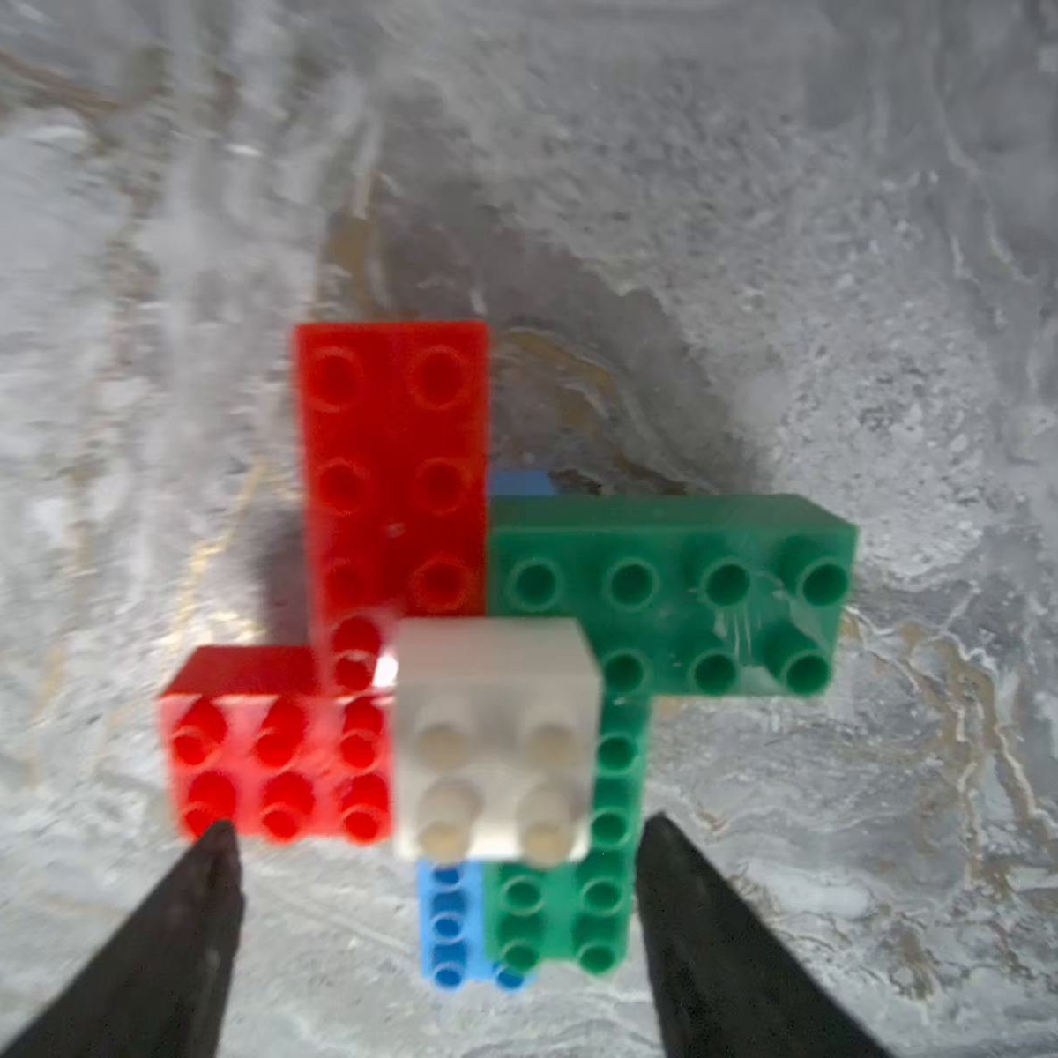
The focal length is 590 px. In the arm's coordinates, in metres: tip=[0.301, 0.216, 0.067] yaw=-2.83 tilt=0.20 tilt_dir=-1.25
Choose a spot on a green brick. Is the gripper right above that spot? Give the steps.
Green brick: at (702, 585)
Going straight down, the gripper lands at: (448, 854)
Offset right in the picture ≈ 0.043 m
Offset up in the picture ≈ 0.036 m
Picture right, in the arm's axes = (cos(yaw), sin(yaw)) = (cos(-2.83), sin(-2.83)) = (-0.952, -0.307)
Picture up, in the arm's axes = (-sin(yaw), cos(yaw)) = (0.307, -0.952)
Move = offset right * picture right + offset up * picture up = 0.043 * (-0.952, -0.307) + 0.036 * (0.307, -0.952) = (-0.030, -0.047) m
Goal = tip + move = (0.301, 0.216) + (-0.030, -0.047) = (0.271, 0.169) m
Length of the move = sqrt((-0.030)^2 + (-0.047)^2) = 0.056 m
Lined up (within 0.02 m)? 0.056 >= 0.02, so no
